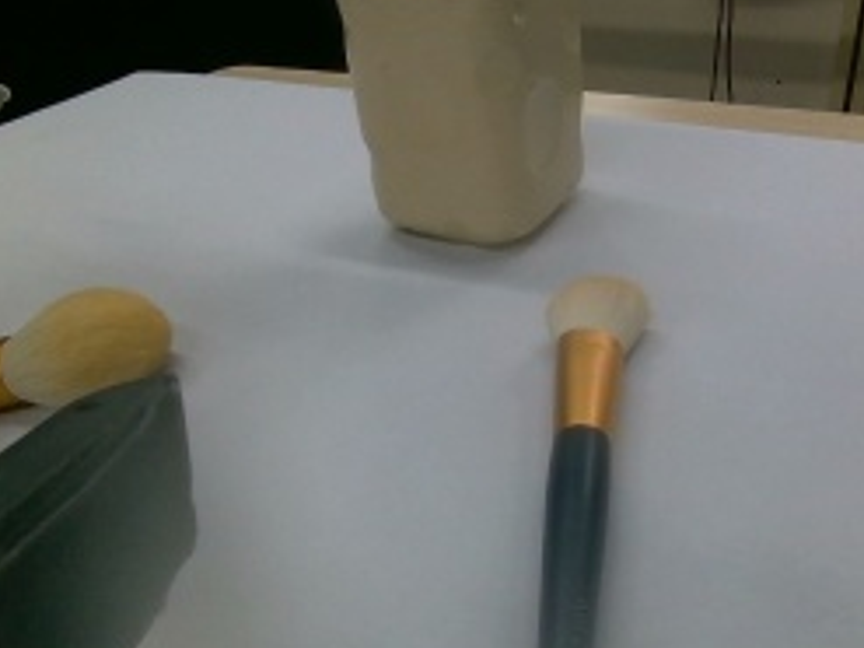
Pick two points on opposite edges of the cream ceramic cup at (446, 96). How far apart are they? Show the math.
Physical span ~ 9.4 cm
Edge pixels: (358, 103), (578, 88)
Span in pixels = sqrt((578 - 358)**2 + (103 - 88)**2) = 221 px
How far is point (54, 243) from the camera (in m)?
0.388
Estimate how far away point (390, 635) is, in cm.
18.4
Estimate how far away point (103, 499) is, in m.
0.068
